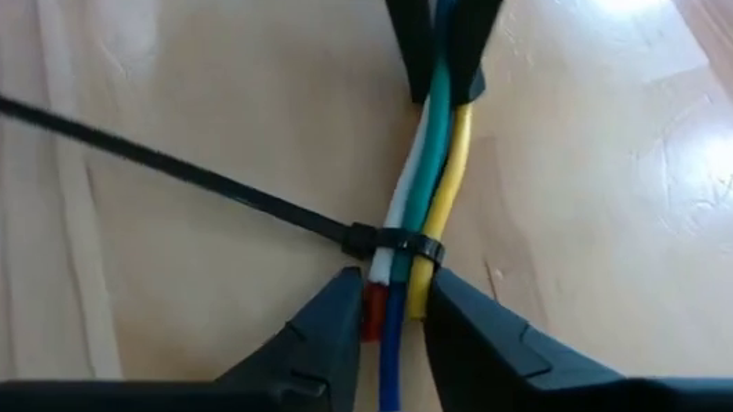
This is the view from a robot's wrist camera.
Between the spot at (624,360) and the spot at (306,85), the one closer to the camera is the spot at (624,360).
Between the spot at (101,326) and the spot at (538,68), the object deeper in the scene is the spot at (538,68).
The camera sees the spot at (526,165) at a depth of 5 in.
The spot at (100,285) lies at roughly 4 in from the camera.
